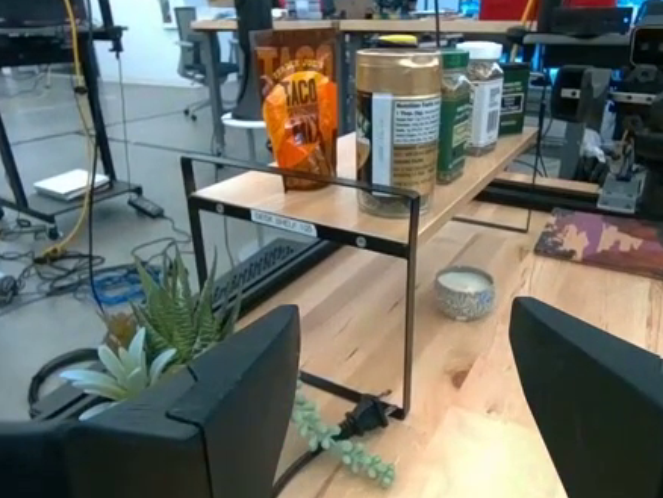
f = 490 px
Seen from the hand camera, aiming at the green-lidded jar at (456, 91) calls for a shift up.
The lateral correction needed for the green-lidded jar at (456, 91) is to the right.
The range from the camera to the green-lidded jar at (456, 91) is 38.9cm.
